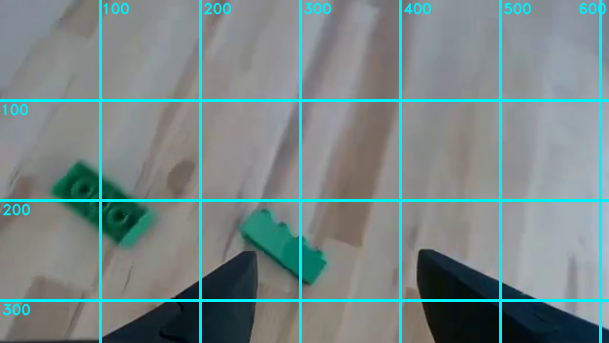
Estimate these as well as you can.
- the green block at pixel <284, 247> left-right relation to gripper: Left
